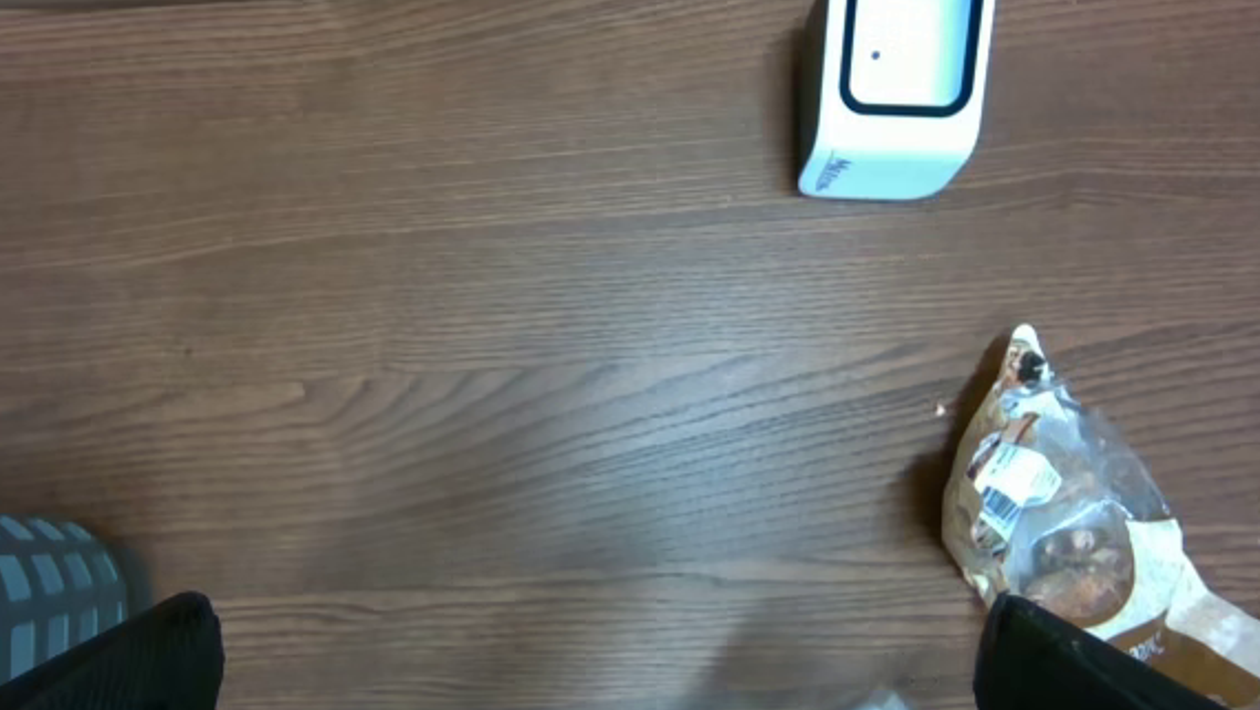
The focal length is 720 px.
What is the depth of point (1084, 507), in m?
0.393
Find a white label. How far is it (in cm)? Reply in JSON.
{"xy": [1015, 483], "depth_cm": 38.4}
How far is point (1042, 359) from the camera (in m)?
0.423
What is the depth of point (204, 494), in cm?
41.8
